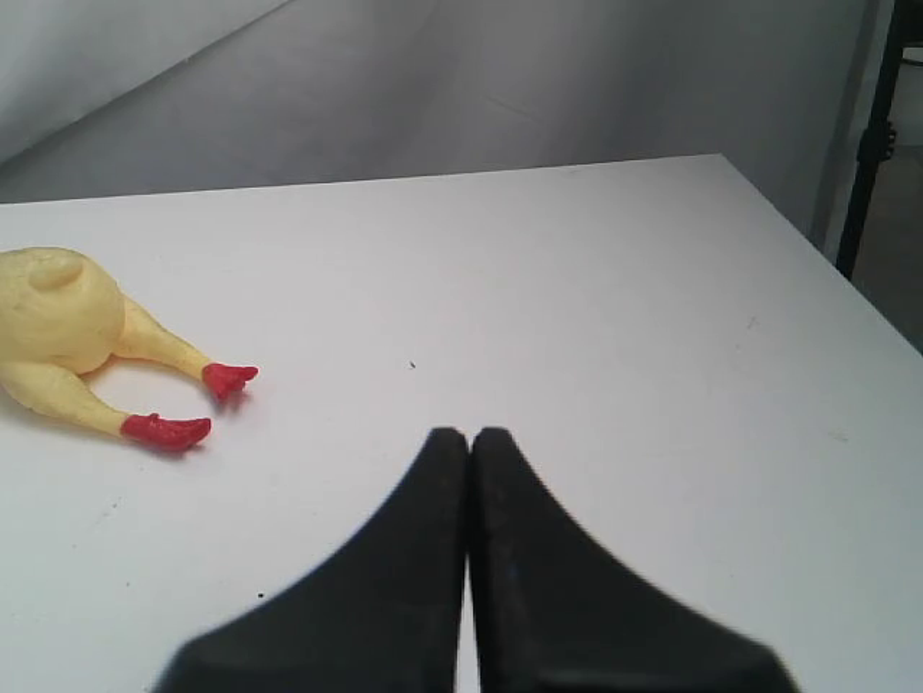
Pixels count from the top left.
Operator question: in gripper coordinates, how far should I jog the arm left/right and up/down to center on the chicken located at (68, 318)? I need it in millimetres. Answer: 218 millimetres left, 68 millimetres down
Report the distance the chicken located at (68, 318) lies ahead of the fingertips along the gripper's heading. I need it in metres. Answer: 0.280 metres
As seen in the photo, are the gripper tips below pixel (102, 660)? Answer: no
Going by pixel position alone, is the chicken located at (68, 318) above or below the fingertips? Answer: above
